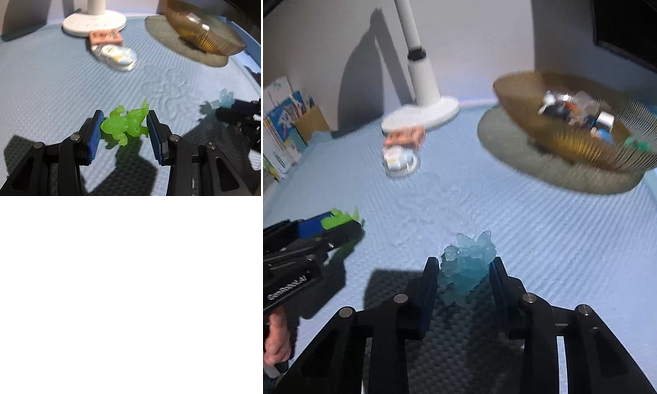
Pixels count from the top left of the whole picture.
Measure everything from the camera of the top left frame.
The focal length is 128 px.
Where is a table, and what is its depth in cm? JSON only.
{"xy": [42, 77], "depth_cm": 16.4}
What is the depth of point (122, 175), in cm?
9.6
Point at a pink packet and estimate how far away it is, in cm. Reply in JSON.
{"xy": [105, 37], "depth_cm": 21.0}
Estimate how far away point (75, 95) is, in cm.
15.1
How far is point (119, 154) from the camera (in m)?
0.111
